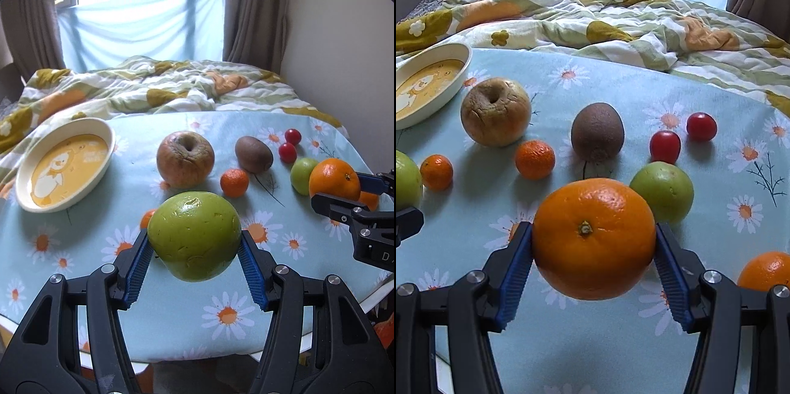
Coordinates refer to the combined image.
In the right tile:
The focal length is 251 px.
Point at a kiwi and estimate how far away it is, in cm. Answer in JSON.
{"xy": [597, 133], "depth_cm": 21.6}
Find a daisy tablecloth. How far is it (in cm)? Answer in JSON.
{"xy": [732, 180], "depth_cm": 21.9}
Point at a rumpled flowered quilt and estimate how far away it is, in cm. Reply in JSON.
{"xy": [591, 21], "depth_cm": 69.5}
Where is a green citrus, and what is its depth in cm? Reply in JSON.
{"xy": [662, 191], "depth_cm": 17.0}
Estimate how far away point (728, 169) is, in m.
0.227
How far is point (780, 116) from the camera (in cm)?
26.5
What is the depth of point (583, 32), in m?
0.686
